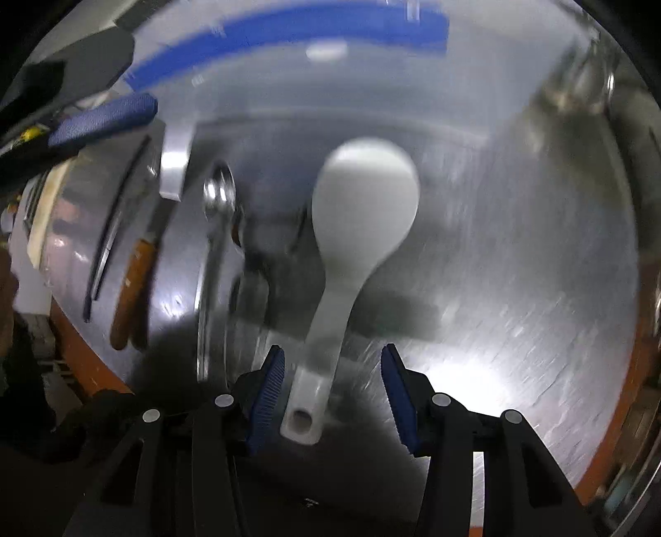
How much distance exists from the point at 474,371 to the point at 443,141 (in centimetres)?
16.6

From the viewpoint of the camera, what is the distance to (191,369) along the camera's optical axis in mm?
195

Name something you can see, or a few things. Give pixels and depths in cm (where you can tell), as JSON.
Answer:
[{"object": "metal spoon", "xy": [217, 231], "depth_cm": 20.2}, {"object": "white rice paddle", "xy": [355, 231]}, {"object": "dark thin utensil", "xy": [111, 231]}, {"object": "brown-handled knife", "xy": [131, 285]}]

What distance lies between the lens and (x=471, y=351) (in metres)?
0.14

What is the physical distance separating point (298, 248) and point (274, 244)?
0.064 feet

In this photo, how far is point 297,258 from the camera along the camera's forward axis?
0.593 feet

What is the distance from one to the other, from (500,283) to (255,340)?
0.18 meters

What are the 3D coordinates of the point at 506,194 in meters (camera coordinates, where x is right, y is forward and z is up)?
(0.127, 0.140, 0.066)

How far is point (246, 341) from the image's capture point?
184 millimetres

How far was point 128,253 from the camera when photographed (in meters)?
0.23

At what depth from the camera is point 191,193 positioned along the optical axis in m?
0.21

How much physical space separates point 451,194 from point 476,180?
0.081 feet

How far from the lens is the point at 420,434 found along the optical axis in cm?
6.4

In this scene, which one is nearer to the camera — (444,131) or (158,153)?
(444,131)

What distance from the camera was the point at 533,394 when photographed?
0.13 meters

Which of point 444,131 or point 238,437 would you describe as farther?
point 444,131

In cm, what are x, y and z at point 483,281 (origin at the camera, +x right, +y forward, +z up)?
(10.1, 14.5, 0.4)

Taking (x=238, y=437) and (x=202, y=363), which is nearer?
(x=238, y=437)
